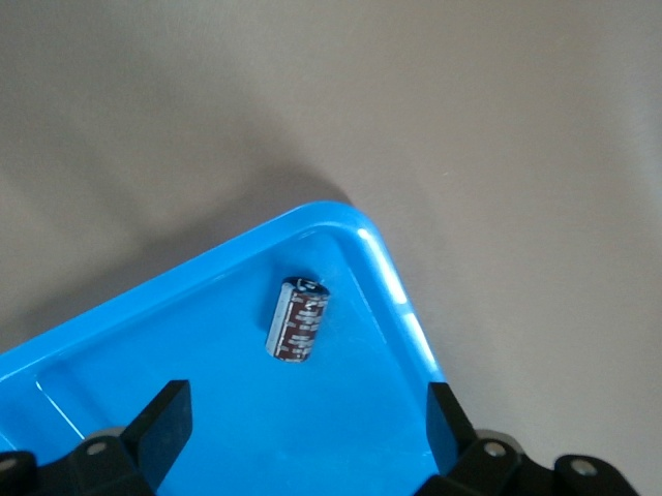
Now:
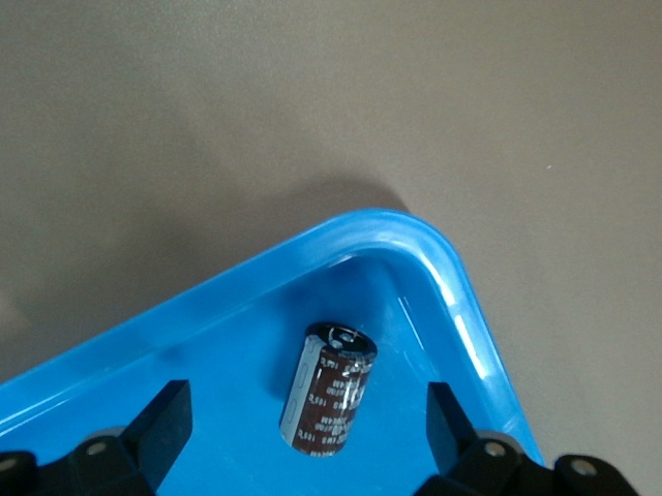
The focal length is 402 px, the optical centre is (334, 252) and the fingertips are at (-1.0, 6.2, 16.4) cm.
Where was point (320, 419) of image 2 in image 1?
[291, 336]
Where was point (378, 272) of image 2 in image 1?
[330, 243]
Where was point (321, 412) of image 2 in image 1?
[292, 332]
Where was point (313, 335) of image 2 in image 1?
[287, 282]
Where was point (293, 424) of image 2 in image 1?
[274, 341]
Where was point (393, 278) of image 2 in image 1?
[341, 248]
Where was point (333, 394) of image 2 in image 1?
[299, 319]
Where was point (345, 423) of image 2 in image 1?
[309, 340]
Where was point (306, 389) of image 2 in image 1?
[283, 317]
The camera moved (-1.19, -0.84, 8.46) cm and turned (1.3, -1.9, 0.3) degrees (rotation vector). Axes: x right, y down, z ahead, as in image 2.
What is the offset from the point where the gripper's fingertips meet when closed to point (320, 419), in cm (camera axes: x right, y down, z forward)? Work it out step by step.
In image 1: (291, 336)
Lens distortion: small
Corrected for the turn = (291, 336) rotated by (-1.3, 1.9, -0.3) degrees = (305, 345)
Disparity in y = 345 - 419 = -74 px
Pixels from centre = 345 - 252 = 93 px
Depth = (focal length · move down - pixels from centre · move ahead) / disparity = (402 · (-0.84) - 93 · 8.46) / (-74) = (-337.68 - 786.78) / (-74) = -1124.46 / (-74) = 15.2 cm
Right of the camera = (x - centre x) · depth / focal length = (320 - 334) · 15.2 / 402 = -0.5 cm
Down from the camera = (y - centre y) · depth / focal length = (419 - 252) · 15.2 / 402 = 6.3 cm
From the fingertips = (right, down, depth) - fingertips = (-0.5, 6.3, 15.2) - (-1.0, 6.2, 16.4) = (0.5, 0.1, -1.2) cm
Between the fingers? yes
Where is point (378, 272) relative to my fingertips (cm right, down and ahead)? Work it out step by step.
In image 1: (330, 243)
Lens distortion: small
Corrected for the turn = (330, 243) rotated by (-1.3, 1.9, -0.3) degrees = (343, 252)
Disparity in x = 343 - 378 = -35 px
Pixels from centre = 343 - 334 = 9 px
Depth = (focal length · move right - pixels from centre · move ahead) / disparity = (402 · (-1.19) - 9 · 8.46) / (-35) = (-478.38 - 76.14) / (-35) = -554.52 / (-35) = 15.8 cm
Right of the camera = (x - centre x) · depth / focal length = (378 - 334) · 15.8 / 402 = 1.7 cm
Down from the camera = (y - centre y) · depth / focal length = (272 - 252) · 15.8 / 402 = 0.8 cm
From the fingertips = (right, down, depth) - fingertips = (1.7, 0.8, 15.8) - (-1.0, 6.2, 16.4) = (2.7, -5.4, -0.6) cm
Between the fingers? no
